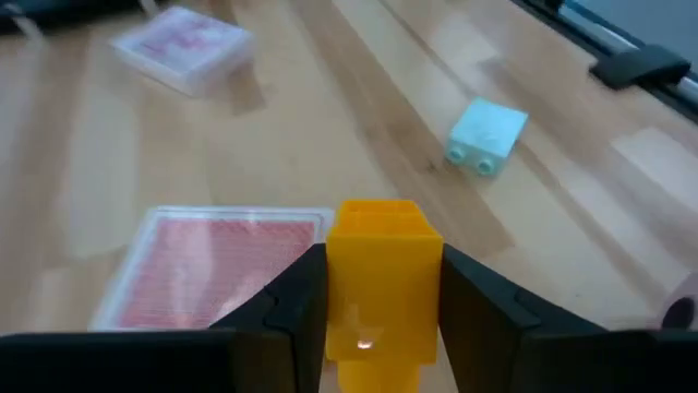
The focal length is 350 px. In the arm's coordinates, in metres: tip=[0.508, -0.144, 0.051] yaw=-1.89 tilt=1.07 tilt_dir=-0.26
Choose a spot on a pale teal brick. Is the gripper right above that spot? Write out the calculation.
Pale teal brick: at (486, 135)
Going straight down, the gripper lands at: (384, 261)
Error right in the image: about 0.060 m
Error up in the image: about 0.093 m
Image right, in the arm's axes = (cos(yaw), sin(yaw)) = (cos(-1.89), sin(-1.89)) = (-0.314, -0.949)
Image up, in the arm's axes = (-sin(yaw), cos(yaw)) = (0.949, -0.314)
Move = error right * image right + error up * image up = 0.060 * (-0.314, -0.949) + 0.093 * (0.949, -0.314) = (0.069, -0.086) m
Target = tip + move = (0.508, -0.144) + (0.069, -0.086) = (0.577, -0.230) m
Distance to move = sqrt(0.069^2 + (-0.086)^2) = 0.110 m
Lined up (within 0.02 m)? 0.110 >= 0.02, so no
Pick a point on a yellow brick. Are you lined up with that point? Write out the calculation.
Yellow brick: at (380, 286)
Going straight down, the gripper lands at: (384, 261)
Error right in the image: about -0.002 m
Error up in the image: about -0.014 m
Image right, in the arm's axes = (cos(yaw), sin(yaw)) = (cos(-1.89), sin(-1.89)) = (-0.314, -0.949)
Image up, in the arm's axes = (-sin(yaw), cos(yaw)) = (0.949, -0.314)
Move = error right * image right + error up * image up = -0.002 * (-0.314, -0.949) + (-0.014) * (0.949, -0.314) = (-0.013, 0.006) m
Target = tip + move = (0.508, -0.144) + (-0.013, 0.006) = (0.495, -0.138) m
Distance to move = sqrt((-0.013)^2 + 0.006^2) = 0.014 m
Lined up (within 0.02 m)? 0.014 < 0.02, so yes
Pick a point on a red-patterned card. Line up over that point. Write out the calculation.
Red-patterned card: at (213, 268)
Going straight down, the gripper lands at: (384, 261)
Error right in the image: about -0.072 m
Error up in the image: about 0.018 m
Image right, in the arm's axes = (cos(yaw), sin(yaw)) = (cos(-1.89), sin(-1.89)) = (-0.314, -0.949)
Image up, in the arm's axes = (-sin(yaw), cos(yaw)) = (0.949, -0.314)
Move = error right * image right + error up * image up = -0.072 * (-0.314, -0.949) + 0.018 * (0.949, -0.314) = (0.040, 0.063) m
Target = tip + move = (0.508, -0.144) + (0.040, 0.063) = (0.548, -0.081) m
Distance to move = sqrt(0.040^2 + 0.063^2) = 0.075 m
Already lined up (within 0.02 m)? 0.075 >= 0.02, so no
